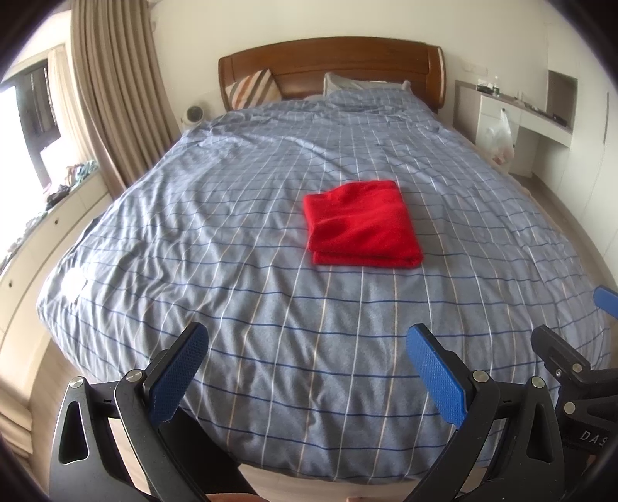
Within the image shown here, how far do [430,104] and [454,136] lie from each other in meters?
0.931

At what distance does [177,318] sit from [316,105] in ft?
4.547

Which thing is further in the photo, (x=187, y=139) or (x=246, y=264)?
(x=187, y=139)

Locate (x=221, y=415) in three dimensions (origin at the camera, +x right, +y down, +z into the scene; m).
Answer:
(-0.108, 0.206, 0.240)

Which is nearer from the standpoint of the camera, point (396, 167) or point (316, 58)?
point (396, 167)

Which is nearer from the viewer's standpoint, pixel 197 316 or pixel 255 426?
pixel 255 426

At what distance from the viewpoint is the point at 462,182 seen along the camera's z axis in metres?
0.520

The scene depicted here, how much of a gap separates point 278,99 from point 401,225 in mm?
1702

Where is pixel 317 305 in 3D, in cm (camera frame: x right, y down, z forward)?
(1.7, 6.9, 32.1)

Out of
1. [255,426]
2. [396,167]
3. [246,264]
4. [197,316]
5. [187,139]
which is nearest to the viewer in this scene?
[255,426]

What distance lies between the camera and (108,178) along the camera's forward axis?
134.7cm

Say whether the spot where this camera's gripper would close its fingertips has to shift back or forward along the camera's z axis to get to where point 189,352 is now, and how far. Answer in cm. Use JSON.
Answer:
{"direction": "back", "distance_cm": 4.1}

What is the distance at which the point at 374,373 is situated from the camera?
24.7 cm

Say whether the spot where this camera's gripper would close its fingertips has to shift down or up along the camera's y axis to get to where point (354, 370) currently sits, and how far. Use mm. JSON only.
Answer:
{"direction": "down", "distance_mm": 101}

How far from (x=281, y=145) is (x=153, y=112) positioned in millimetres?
1858

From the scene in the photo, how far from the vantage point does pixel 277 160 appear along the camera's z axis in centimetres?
72.3

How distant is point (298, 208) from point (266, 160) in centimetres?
33.7

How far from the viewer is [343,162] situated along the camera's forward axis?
25.52 inches

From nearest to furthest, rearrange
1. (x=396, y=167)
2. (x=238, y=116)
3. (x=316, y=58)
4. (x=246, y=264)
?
(x=246, y=264), (x=396, y=167), (x=238, y=116), (x=316, y=58)

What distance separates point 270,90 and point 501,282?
1872 mm

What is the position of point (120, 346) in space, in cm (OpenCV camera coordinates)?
(-31.1, 15.4, 28.8)

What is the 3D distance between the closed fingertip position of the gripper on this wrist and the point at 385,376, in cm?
18.2

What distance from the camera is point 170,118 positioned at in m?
1.860

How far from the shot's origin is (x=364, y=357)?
10.23 inches

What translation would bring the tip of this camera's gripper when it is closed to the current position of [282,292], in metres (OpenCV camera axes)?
(-0.033, 0.019, 0.212)

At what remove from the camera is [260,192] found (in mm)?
562

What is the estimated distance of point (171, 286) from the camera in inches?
14.93
